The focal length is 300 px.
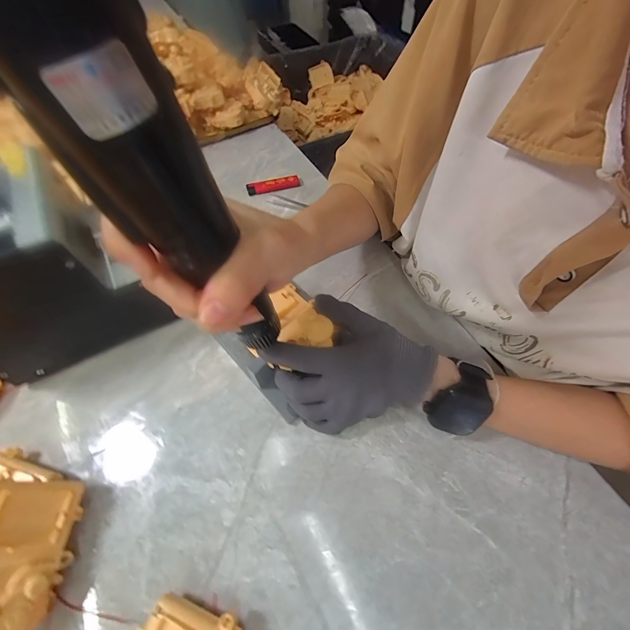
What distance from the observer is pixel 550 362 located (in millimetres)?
251

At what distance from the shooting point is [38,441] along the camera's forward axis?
0.280 metres

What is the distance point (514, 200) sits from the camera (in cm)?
21.1

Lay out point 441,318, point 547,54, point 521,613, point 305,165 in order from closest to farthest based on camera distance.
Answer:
point 547,54 < point 521,613 < point 441,318 < point 305,165

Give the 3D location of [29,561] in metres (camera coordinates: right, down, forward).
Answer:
(-0.199, 0.172, 0.209)

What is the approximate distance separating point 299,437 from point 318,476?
3.6 centimetres

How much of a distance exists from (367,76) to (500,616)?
113.0 cm

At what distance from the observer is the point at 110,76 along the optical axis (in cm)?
7.5

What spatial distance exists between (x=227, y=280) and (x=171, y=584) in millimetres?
247

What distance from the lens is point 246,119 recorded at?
527 millimetres

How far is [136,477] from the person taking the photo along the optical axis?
263 mm

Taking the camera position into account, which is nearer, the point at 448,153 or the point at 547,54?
the point at 547,54

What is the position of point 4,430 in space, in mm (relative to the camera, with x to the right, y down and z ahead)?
(-293, 109, 284)

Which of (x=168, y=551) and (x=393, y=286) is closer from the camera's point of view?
(x=168, y=551)

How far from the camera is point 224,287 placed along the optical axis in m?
0.140

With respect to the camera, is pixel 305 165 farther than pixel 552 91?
Yes

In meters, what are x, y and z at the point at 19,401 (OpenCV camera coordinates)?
(-0.290, 0.085, 0.295)

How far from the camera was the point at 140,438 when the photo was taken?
0.916ft

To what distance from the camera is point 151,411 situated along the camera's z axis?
0.959 feet

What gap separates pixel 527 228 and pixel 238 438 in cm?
29.1

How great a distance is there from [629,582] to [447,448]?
5.98 inches

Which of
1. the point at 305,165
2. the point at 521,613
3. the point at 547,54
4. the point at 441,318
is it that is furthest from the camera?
the point at 305,165

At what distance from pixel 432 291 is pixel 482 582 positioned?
0.789 feet
